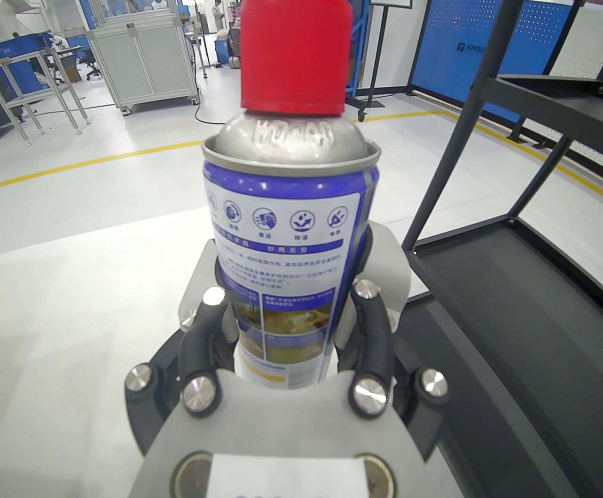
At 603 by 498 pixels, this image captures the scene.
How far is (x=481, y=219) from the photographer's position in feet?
3.809

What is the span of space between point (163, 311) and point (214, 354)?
6.53 inches

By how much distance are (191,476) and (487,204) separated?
168.7cm

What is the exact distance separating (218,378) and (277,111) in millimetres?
77

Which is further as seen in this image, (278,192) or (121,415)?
(121,415)

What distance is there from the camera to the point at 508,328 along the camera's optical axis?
0.390 meters

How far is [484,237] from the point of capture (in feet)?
1.799

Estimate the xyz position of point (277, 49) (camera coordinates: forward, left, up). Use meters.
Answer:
(0.056, 0.004, 0.050)

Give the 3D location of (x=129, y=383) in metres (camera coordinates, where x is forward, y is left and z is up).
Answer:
(0.067, 0.051, -0.044)

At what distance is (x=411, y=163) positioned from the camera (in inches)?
62.31

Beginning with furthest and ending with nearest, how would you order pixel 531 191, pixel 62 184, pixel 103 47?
1. pixel 103 47
2. pixel 62 184
3. pixel 531 191

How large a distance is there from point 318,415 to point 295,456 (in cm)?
1.0

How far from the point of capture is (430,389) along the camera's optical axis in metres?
0.066

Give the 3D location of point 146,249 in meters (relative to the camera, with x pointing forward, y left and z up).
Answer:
(0.260, 0.173, -0.008)

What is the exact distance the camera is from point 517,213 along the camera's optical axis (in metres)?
0.561

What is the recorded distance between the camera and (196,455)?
47mm

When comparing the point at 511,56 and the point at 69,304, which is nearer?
the point at 69,304

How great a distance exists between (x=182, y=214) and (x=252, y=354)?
0.253 meters

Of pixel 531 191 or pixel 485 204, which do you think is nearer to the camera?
pixel 531 191

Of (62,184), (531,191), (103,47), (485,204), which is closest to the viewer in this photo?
(531,191)

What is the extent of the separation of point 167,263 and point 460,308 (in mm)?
511

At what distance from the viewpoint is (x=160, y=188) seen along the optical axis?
4.762ft

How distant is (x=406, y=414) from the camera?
2.53 inches
